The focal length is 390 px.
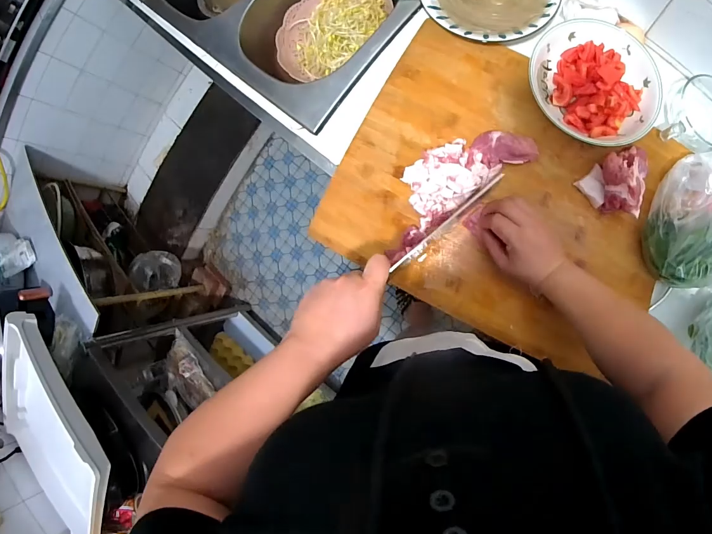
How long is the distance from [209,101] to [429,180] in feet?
4.20

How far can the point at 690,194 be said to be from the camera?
14.11 inches

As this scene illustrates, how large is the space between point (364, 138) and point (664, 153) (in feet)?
1.39

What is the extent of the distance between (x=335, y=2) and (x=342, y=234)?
0.48 meters

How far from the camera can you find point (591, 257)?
0.44 m

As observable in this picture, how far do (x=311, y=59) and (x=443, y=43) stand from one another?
0.33 meters

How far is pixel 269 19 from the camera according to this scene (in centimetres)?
63.9

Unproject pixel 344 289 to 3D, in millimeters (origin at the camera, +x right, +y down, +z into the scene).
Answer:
(-11, 21, 376)

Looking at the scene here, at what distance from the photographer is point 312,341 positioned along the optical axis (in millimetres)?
357

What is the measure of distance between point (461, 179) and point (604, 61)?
0.26m

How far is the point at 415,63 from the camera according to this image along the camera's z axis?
0.49 meters

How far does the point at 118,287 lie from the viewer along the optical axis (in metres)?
1.12

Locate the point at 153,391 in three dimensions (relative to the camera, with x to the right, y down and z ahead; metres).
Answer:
(-0.614, 0.364, 1.004)

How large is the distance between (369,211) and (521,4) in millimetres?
366

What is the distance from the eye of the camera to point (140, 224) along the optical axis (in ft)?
5.14

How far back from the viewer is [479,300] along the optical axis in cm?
49.0

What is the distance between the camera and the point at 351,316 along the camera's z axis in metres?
0.36

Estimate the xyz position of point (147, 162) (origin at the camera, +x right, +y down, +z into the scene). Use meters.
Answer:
(-0.966, -0.427, 1.539)
